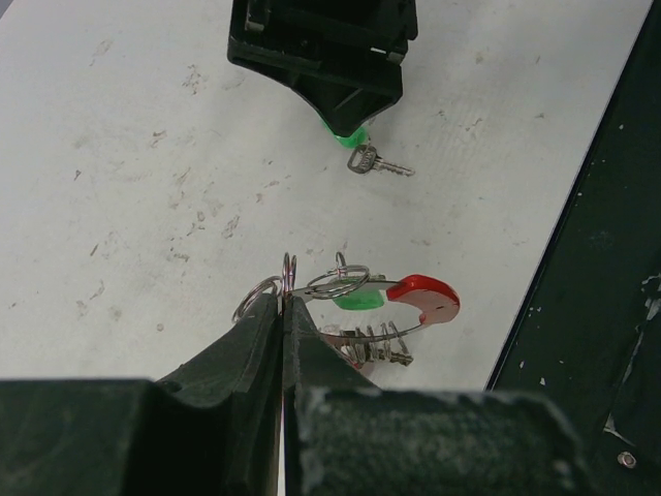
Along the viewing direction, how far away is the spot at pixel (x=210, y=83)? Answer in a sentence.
In this image, the depth of the spot at pixel (x=210, y=83) is roughly 42.9 cm.
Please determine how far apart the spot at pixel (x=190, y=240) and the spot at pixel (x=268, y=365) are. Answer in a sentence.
Measured in 3D, the distance from the spot at pixel (x=190, y=240) to the spot at pixel (x=268, y=365) is 29.9 cm.
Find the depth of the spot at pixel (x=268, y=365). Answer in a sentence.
From where the picture was taken, the spot at pixel (x=268, y=365) is about 10.1 cm away.
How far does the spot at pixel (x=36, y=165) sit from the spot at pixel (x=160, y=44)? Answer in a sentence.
The distance of the spot at pixel (x=160, y=44) from the spot at pixel (x=36, y=165) is about 18.5 cm.
